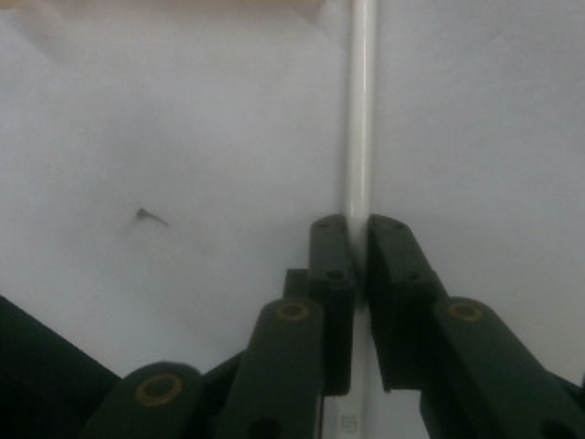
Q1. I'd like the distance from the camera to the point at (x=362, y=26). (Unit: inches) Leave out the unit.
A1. 3.9

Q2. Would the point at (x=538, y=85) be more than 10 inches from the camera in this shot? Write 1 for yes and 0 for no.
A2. 0

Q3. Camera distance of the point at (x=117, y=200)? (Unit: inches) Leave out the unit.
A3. 4.4

